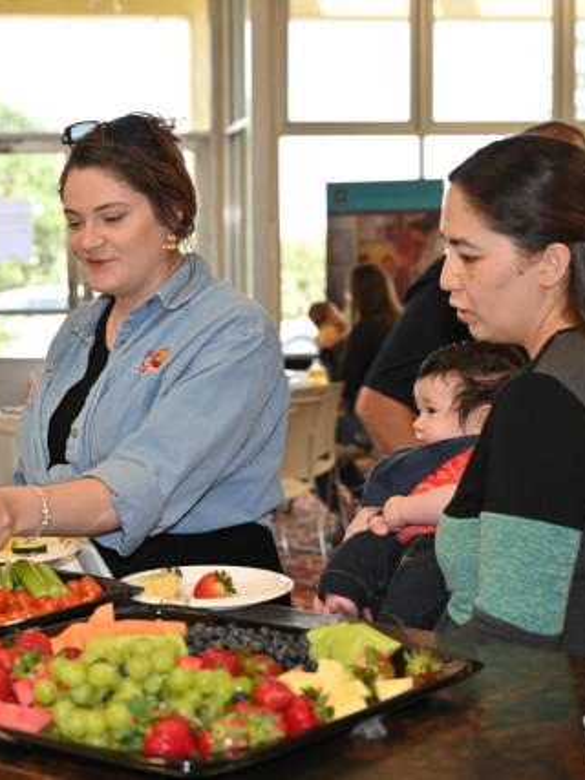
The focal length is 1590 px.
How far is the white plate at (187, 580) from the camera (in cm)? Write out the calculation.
Edges: (123, 582), (294, 582)
Actual size ≈ 26.1 cm
Size in the image = 294 - 123 = 171 px
Depth = focal length · actual size / size in the image = 1590 · 26.1 / 171 = 242.7 cm
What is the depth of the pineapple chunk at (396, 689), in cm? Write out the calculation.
Edges: (374, 691), (414, 685)
Actual size ≈ 4.3 cm
Size in the image = √((414 - 374)² + (691 - 685)²) = 40 px
Depth = focal length · actual size / size in the image = 1590 · 4.3 / 40 = 170.9 cm
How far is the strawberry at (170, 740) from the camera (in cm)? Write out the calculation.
Edges: (143, 740), (197, 740)
Actual size ≈ 5.1 cm
Size in the image = 197 - 143 = 54 px
Depth = focal length · actual size / size in the image = 1590 · 5.1 / 54 = 150.2 cm
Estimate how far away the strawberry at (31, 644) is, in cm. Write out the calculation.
Edges: (13, 642), (53, 649)
Actual size ≈ 4.7 cm
Size in the image = √((53 - 13)² + (649 - 642)²) = 41 px
Depth = focal length · actual size / size in the image = 1590 · 4.7 / 41 = 182.3 cm
